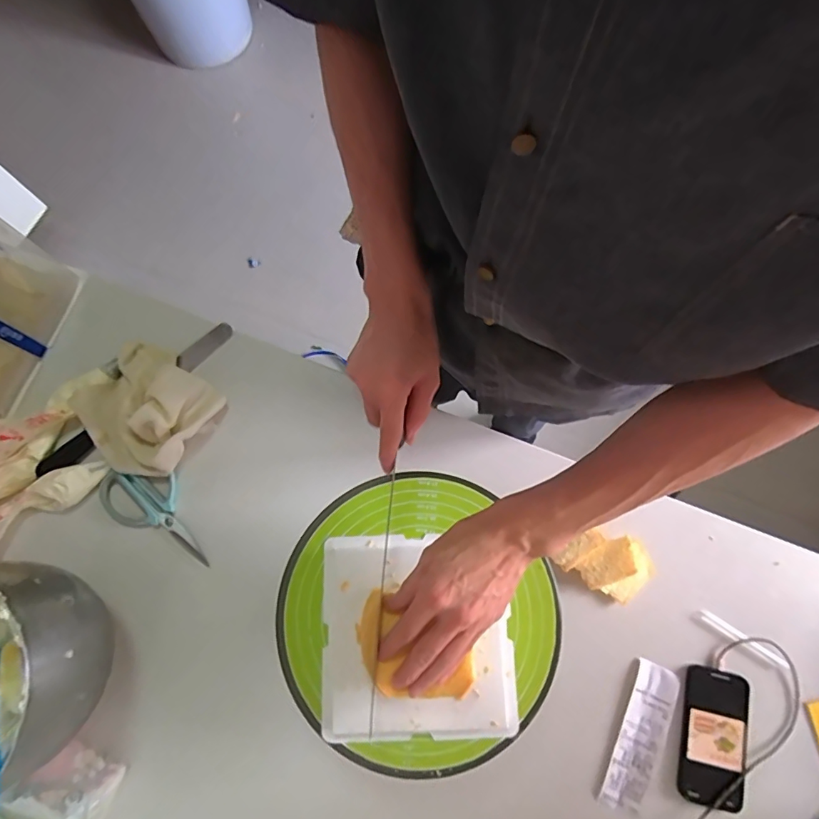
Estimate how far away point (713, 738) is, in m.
0.571
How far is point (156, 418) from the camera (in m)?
0.614
